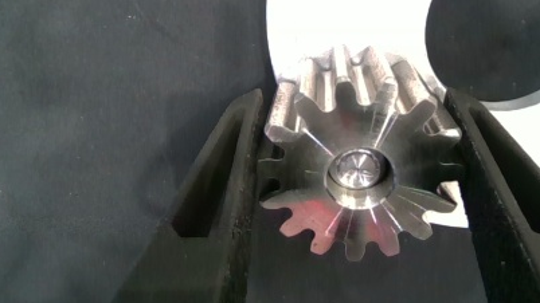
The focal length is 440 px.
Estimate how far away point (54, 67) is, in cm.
13.5
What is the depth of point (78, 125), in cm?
14.3
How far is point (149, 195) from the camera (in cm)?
15.5
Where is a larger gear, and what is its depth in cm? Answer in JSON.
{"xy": [362, 129], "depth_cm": 9.9}
